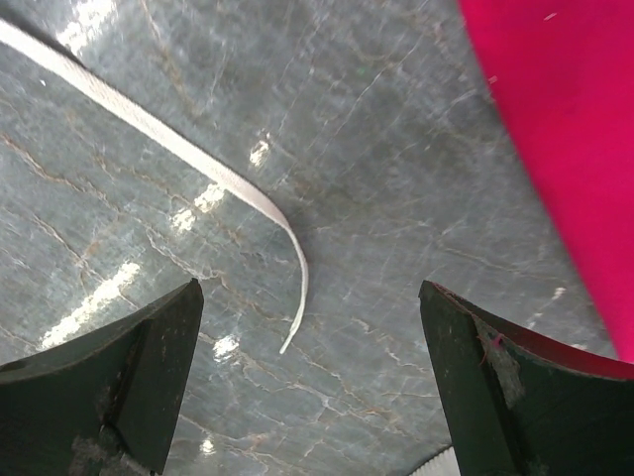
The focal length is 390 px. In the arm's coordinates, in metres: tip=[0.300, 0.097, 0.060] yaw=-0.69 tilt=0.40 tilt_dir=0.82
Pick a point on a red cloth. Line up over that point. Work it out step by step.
Red cloth: at (556, 57)
Where the gripper would land: (308, 237)
Error right in the picture ≈ 0.092 m
Error up in the picture ≈ 0.081 m
Picture right, in the arm's axes = (cos(yaw), sin(yaw)) = (cos(-0.69), sin(-0.69)) = (0.771, -0.637)
Picture up, in the arm's axes = (-sin(yaw), cos(yaw)) = (0.637, 0.771)
Move = error right × picture right + error up × picture up = 0.092 × (0.771, -0.637) + 0.081 × (0.637, 0.771) = (0.123, 0.004) m
Goal = tip + move = (0.300, 0.097) + (0.123, 0.004) = (0.423, 0.101) m
Distance to move = √(0.123² + 0.004²) = 0.123 m
Already lined up (within 0.02 m)? 0.123 ≥ 0.02, so no
